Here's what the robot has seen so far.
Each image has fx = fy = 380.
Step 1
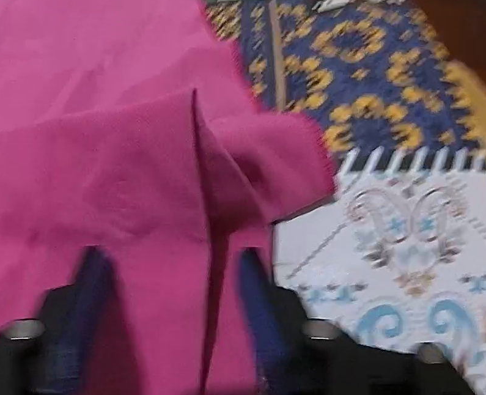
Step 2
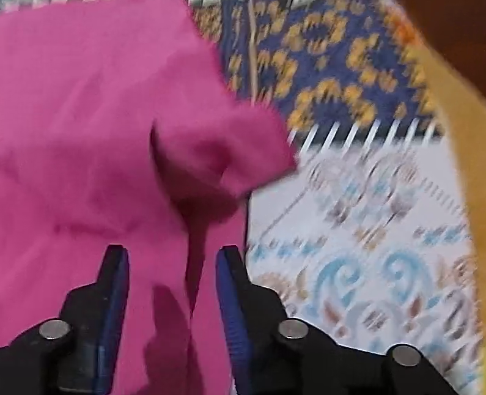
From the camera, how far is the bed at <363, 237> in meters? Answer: 0.151 metres
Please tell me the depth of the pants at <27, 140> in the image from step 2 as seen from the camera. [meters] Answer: 0.151 metres
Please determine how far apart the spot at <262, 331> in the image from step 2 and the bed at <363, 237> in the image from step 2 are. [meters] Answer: 0.083 metres
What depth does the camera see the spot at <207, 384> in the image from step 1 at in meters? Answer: 0.108 metres
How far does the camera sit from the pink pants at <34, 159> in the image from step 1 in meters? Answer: 0.122 metres
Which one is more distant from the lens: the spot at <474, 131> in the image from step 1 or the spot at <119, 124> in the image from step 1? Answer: the spot at <474, 131> in the image from step 1
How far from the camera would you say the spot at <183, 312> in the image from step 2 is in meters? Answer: 0.149 metres
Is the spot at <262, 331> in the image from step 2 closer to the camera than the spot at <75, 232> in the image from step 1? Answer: yep
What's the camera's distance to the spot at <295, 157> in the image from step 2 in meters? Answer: 0.172 metres
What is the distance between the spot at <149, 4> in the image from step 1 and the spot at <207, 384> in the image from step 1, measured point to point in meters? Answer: 0.242 metres
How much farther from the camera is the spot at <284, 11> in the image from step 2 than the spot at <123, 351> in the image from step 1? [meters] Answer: 0.133 metres
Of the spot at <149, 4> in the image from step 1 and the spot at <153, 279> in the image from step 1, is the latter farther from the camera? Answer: nope
